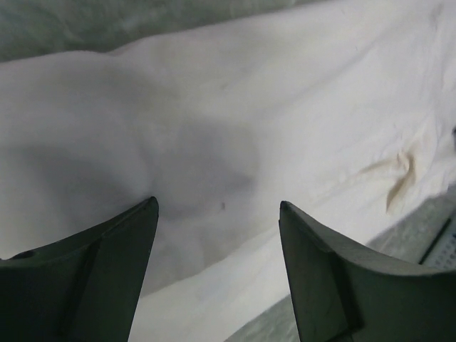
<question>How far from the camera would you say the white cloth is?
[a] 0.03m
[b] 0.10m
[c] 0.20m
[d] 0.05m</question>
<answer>c</answer>
